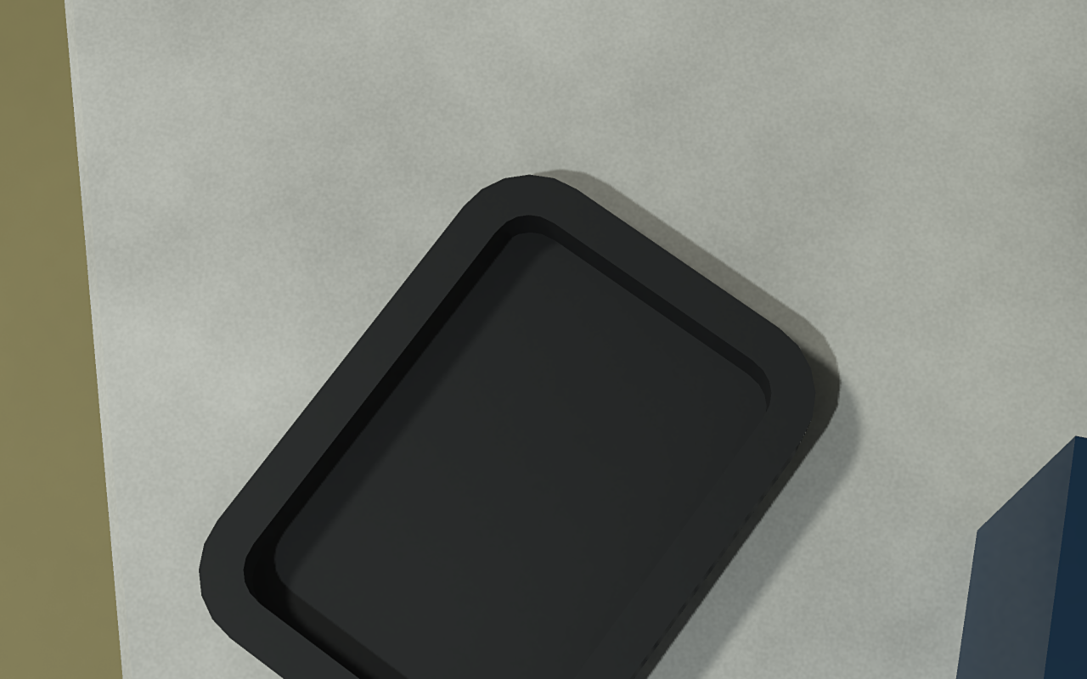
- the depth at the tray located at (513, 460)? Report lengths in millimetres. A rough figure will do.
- 360 mm
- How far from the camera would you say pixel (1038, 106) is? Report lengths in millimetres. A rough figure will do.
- 379 mm
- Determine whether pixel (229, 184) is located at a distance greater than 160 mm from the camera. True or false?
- True
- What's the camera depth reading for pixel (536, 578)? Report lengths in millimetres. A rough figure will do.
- 355 mm
